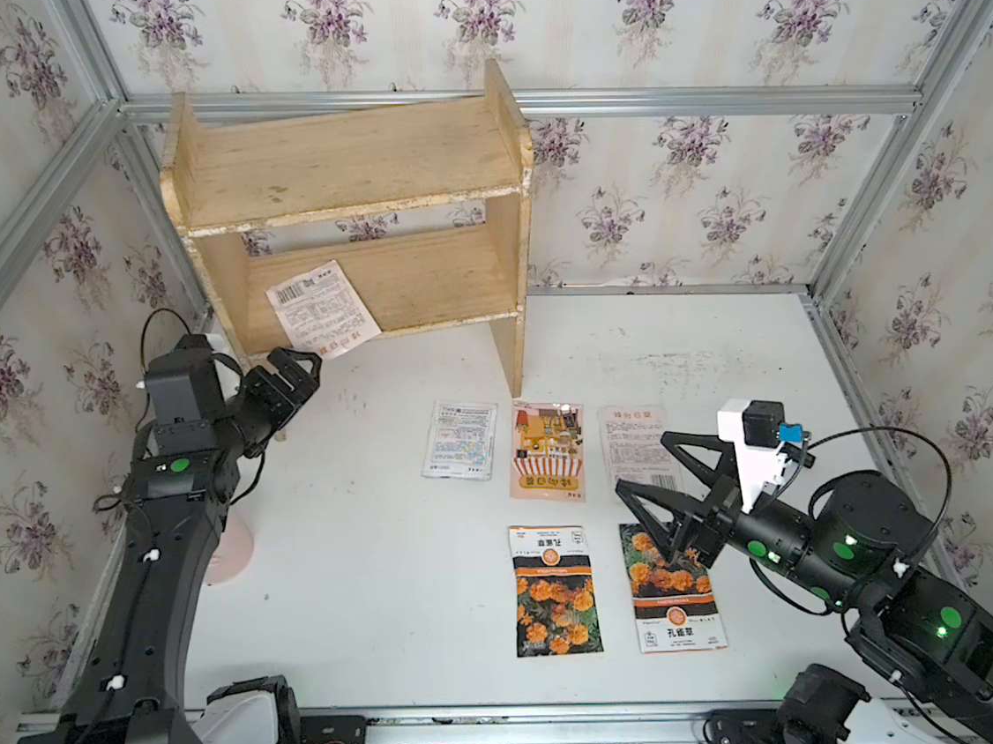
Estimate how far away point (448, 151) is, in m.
0.790
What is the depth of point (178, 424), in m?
0.589
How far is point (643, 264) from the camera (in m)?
1.243
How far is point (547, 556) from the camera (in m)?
0.898
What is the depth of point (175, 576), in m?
0.483
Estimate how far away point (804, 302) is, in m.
1.235
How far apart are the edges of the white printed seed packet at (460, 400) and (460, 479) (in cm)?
13.5
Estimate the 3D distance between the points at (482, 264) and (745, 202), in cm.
50.7
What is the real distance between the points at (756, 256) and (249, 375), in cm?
96.1
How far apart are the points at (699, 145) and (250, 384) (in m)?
0.793
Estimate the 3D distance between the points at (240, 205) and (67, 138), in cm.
34.7
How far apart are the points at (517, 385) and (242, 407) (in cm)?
48.3
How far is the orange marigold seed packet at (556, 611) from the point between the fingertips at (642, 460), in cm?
32.9
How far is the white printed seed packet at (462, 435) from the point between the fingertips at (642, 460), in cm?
44.3
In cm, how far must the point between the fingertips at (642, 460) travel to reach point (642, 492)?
6.0
